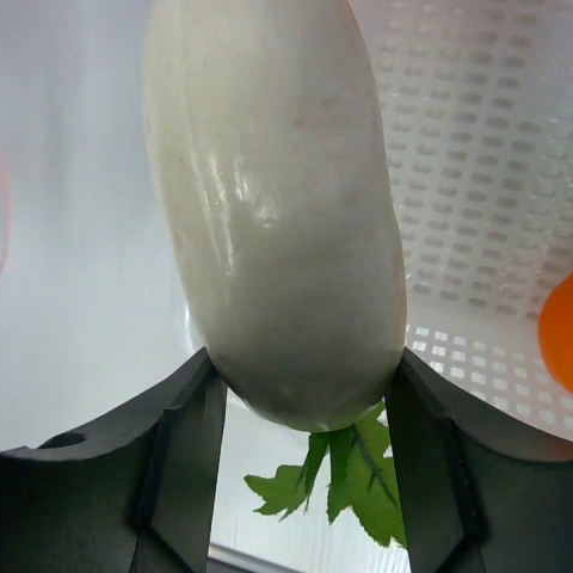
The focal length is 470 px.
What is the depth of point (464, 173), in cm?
24.7
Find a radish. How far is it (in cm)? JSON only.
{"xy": [263, 116], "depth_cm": 8.6}
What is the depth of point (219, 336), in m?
0.107
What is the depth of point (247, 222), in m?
0.092
